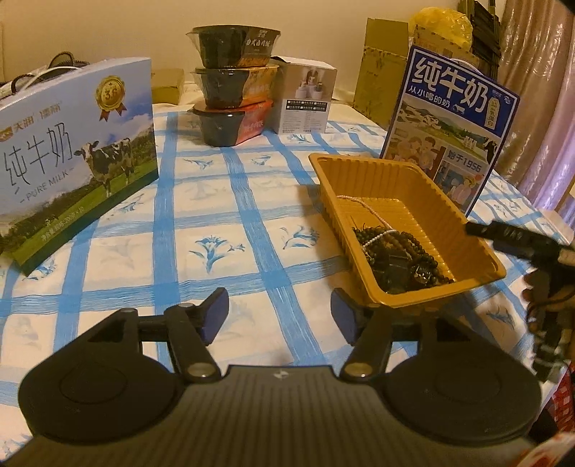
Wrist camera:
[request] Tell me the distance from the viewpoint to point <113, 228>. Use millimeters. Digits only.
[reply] 301
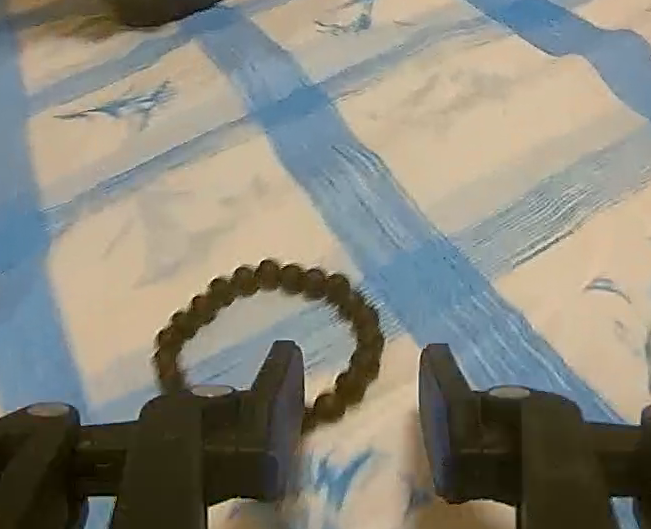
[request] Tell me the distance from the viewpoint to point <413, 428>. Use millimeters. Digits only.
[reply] 178
